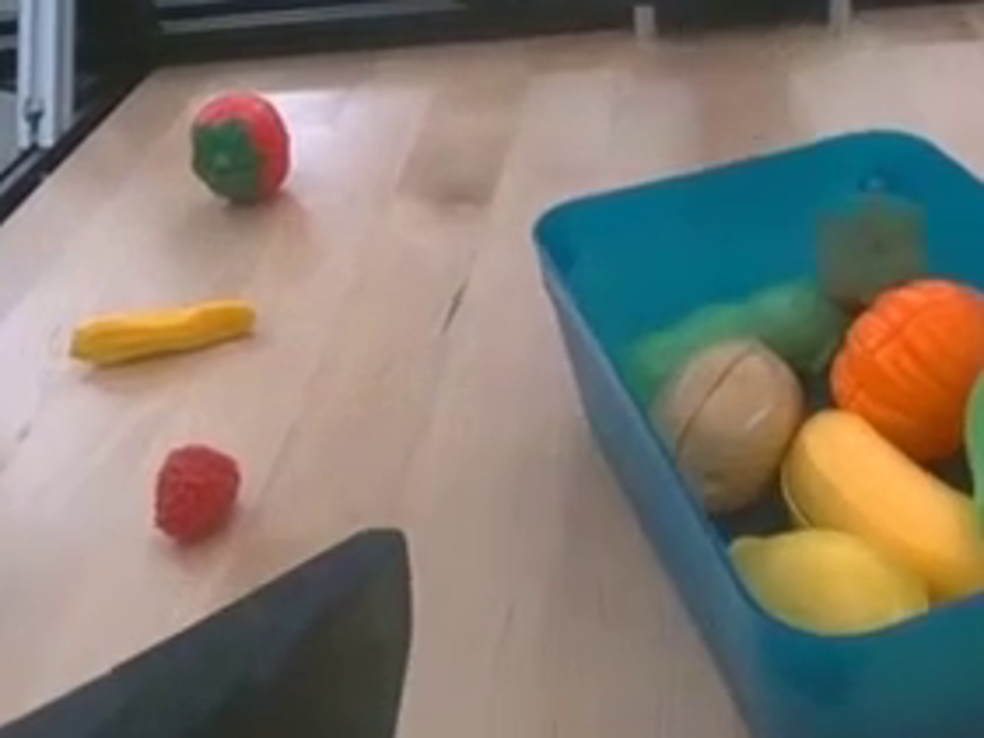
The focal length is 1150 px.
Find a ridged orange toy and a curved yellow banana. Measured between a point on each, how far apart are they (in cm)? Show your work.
Ridged orange toy: pixel (933, 334), depth: about 30.7 cm
Curved yellow banana: pixel (852, 484), depth: about 28.9 cm
Gap across the image: about 4.7 cm
Depth gap = 30.7 - 28.9 = 1.8 cm
Distance = sqrt(gap across the image^2 + depth gap^2) = sqrt(4.7^2 + 1.8^2) = 5.0 cm
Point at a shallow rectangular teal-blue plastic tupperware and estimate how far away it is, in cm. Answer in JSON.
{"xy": [894, 708], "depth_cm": 21.7}
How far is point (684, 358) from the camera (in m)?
0.32
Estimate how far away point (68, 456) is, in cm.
38.6
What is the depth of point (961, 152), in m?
0.50
